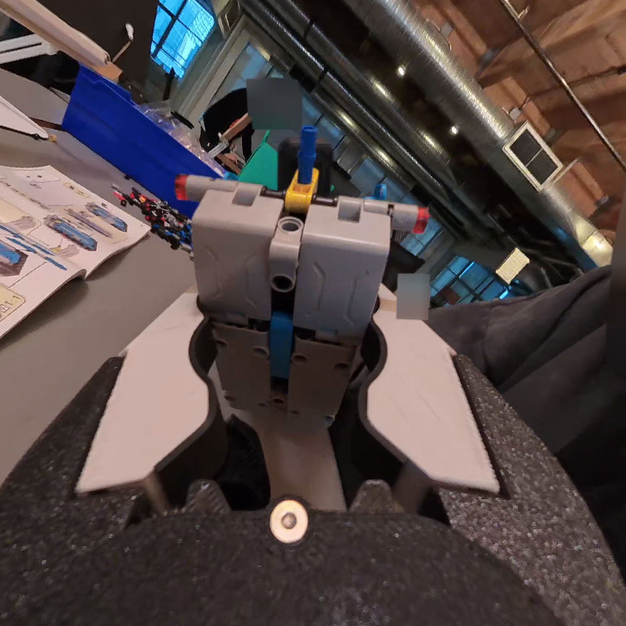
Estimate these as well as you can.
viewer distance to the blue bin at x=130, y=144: 53 centimeters
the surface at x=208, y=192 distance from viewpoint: 10 centimeters
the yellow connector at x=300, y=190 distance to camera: 10 centimeters
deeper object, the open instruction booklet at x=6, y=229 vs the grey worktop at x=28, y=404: The open instruction booklet
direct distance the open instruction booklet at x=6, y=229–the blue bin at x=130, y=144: 41 centimeters
